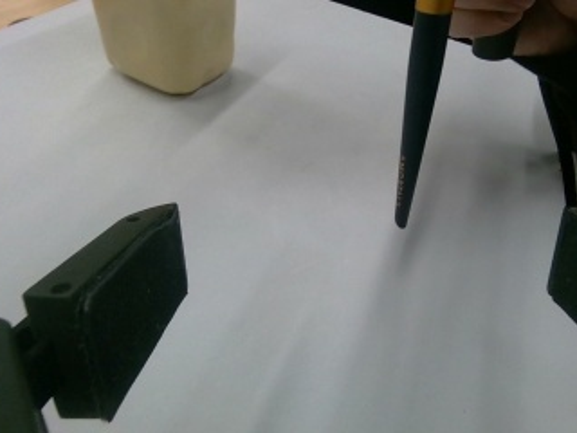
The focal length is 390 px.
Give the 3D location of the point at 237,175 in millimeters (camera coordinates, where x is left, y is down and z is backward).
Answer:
(35, -28, -277)

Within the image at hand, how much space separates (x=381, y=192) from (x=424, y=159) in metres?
0.060

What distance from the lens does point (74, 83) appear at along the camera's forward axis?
321 millimetres

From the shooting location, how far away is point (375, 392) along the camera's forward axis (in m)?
0.190

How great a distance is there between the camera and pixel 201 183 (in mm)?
269

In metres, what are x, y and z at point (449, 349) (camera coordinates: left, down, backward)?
(-0.089, 0.073, -0.208)

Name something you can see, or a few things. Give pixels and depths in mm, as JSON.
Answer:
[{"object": "cup", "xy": [166, 42], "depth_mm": 288}]

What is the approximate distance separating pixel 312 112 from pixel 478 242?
17.1cm

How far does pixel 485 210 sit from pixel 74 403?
28.4cm

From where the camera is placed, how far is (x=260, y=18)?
432 mm

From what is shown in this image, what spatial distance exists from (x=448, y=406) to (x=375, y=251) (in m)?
0.096

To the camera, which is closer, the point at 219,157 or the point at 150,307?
the point at 150,307

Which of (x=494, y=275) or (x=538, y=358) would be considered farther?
(x=494, y=275)

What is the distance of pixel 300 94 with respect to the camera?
35.0 centimetres

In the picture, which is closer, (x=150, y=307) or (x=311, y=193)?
(x=150, y=307)

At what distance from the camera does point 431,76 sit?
0.469ft

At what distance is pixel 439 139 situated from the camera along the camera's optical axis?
33.2cm

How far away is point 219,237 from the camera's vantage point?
9.50 inches
